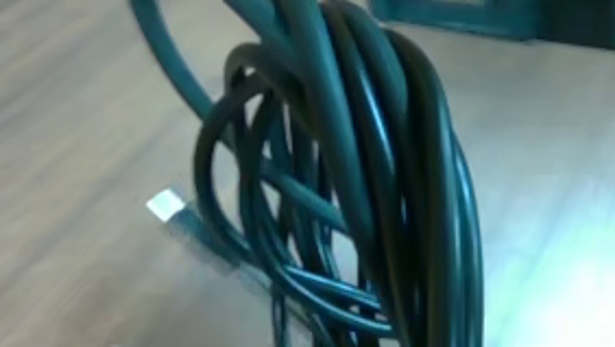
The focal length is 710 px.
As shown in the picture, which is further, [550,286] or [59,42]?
[550,286]

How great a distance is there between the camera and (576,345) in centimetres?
40.4

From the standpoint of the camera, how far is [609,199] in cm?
46.5

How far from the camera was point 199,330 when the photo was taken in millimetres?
344

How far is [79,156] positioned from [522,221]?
0.831 ft

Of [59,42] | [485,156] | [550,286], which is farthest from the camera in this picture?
[485,156]

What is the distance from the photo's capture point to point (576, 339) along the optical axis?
1.332ft

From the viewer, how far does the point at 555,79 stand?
0.501 m

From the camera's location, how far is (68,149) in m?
0.363

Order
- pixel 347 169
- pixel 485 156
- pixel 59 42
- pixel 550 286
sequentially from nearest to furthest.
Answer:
1. pixel 347 169
2. pixel 59 42
3. pixel 550 286
4. pixel 485 156

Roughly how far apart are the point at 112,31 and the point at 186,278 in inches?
5.53

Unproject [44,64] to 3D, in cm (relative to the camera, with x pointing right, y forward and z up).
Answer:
(-12.6, 37.9, 5.4)

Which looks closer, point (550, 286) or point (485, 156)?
point (550, 286)

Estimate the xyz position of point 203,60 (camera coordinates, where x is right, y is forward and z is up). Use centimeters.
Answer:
(-5.5, 40.9, 6.3)

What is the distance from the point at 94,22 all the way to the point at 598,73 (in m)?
0.357

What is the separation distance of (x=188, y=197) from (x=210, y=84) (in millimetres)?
69

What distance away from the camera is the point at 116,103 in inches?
15.03

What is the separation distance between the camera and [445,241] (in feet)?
0.259

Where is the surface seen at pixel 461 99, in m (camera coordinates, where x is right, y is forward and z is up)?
(0.103, 0.461, 0.049)

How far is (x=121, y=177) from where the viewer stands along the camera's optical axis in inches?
14.37
